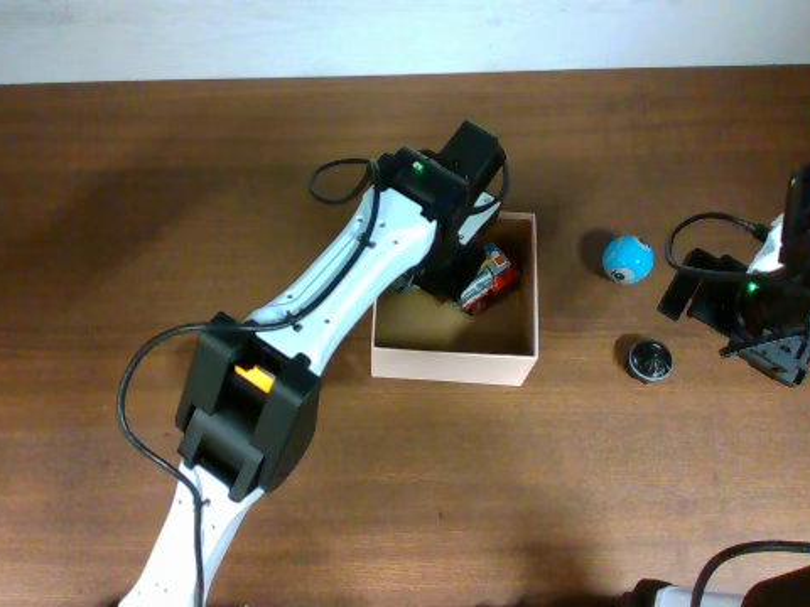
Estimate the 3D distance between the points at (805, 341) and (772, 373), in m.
0.04
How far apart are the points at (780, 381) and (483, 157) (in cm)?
33.5
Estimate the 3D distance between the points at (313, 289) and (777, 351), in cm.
41.3
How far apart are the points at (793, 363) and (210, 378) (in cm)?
49.8
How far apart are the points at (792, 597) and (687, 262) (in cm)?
34.1
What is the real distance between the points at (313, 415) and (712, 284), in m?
0.38
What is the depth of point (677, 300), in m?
0.70
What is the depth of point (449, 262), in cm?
78.4
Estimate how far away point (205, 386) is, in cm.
55.8
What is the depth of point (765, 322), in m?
0.63
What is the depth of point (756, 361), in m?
0.68
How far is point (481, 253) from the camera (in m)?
0.81
